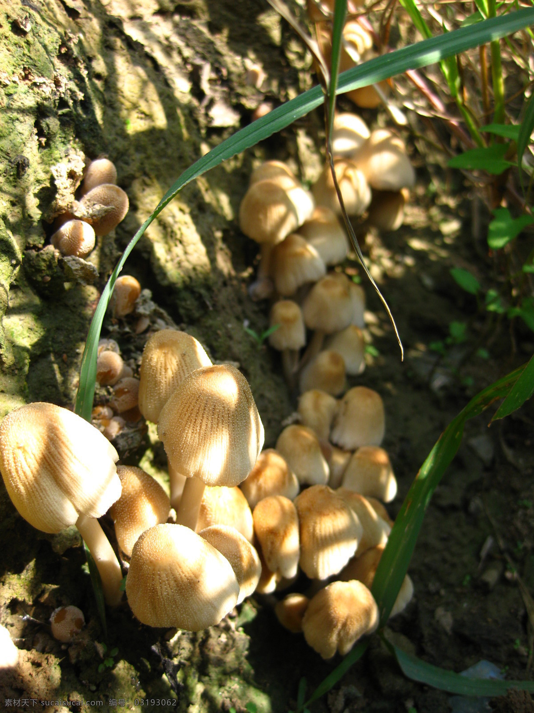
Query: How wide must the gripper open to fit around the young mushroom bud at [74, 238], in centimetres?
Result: 1.2 centimetres wide.
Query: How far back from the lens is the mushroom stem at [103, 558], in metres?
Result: Looks like 0.168 metres.
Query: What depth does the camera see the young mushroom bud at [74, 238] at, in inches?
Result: I'd say 7.0 inches.
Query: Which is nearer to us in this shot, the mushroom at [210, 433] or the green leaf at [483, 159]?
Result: Pretty sure it's the mushroom.
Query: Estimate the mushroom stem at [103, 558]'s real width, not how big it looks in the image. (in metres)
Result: About 0.005 metres.
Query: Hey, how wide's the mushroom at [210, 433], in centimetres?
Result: Looks like 2.5 centimetres.
